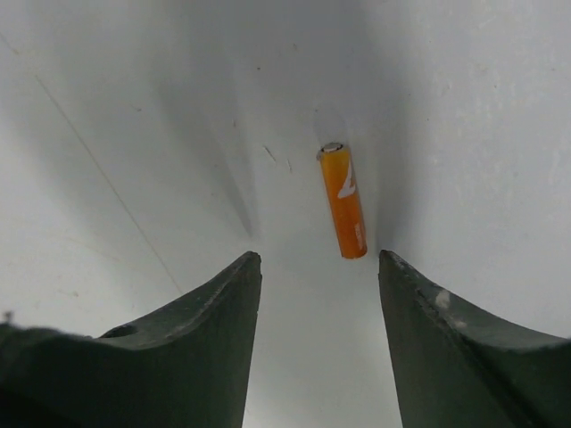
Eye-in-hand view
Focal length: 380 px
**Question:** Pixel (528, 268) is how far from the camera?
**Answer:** 139 mm

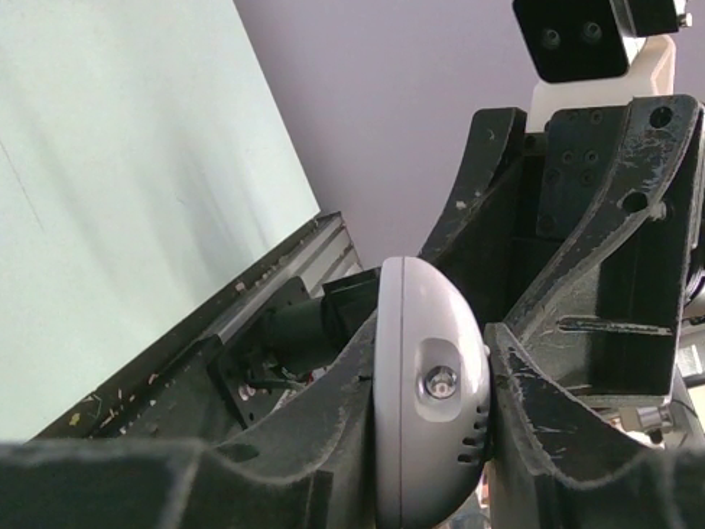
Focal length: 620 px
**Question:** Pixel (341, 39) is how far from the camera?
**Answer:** 780 mm

